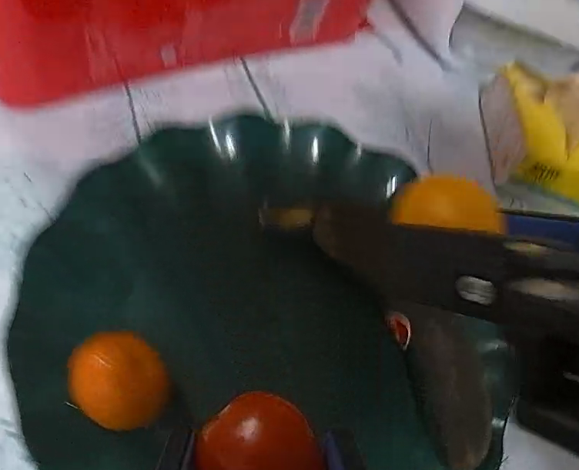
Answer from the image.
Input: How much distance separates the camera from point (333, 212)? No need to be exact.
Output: 234 mm
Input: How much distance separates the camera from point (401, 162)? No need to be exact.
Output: 265 mm
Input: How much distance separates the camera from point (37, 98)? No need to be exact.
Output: 267 mm
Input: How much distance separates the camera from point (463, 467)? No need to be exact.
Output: 177 mm
